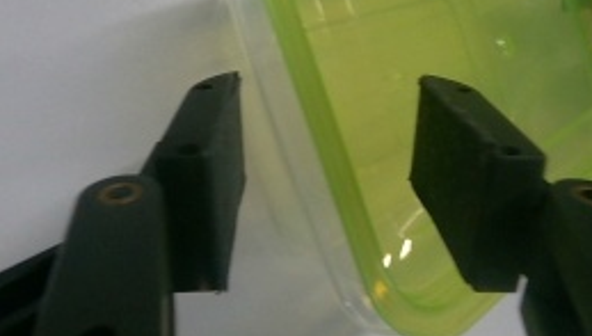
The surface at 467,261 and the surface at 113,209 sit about 57 mm from each other.
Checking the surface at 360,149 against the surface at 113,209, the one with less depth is the surface at 113,209.
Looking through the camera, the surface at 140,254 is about 62 mm away.
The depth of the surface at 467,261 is 84 mm.
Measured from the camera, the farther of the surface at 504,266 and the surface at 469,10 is the surface at 469,10.
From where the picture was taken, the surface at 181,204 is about 77 mm away.
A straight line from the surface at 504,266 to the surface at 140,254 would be 57 mm long.
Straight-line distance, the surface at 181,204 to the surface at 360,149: 91 mm.
